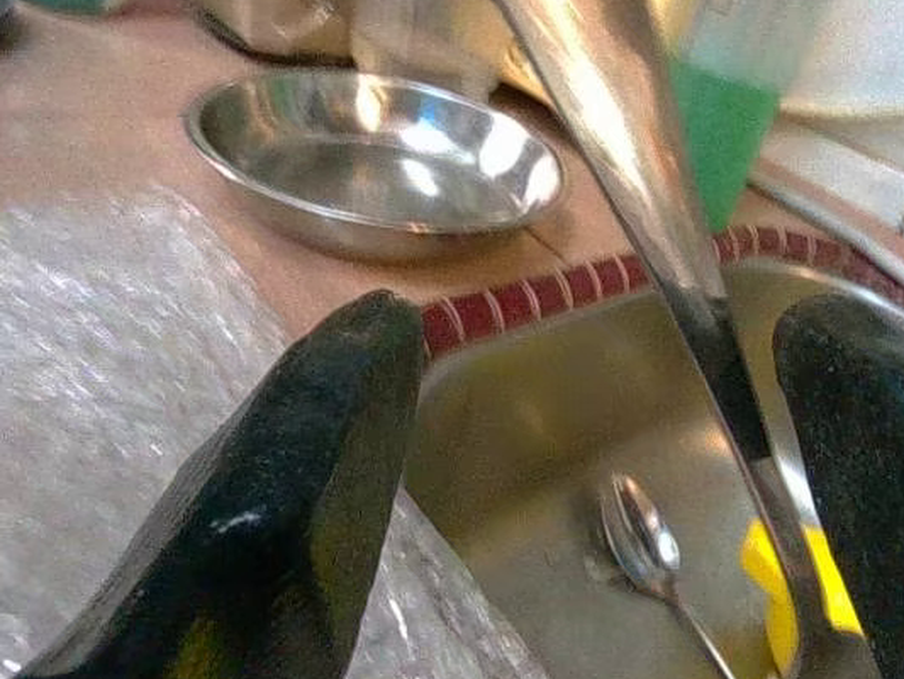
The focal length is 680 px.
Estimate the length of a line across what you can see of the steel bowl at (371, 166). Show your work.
Physical span ≈ 14.7 cm
Edge pixels: (190, 136), (557, 198)
Span in pixels = sqrt((557 - 190)^2 + (198 - 136)^2) = 372 px
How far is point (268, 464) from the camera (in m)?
0.06
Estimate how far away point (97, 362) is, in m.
0.17
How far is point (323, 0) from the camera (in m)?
0.41
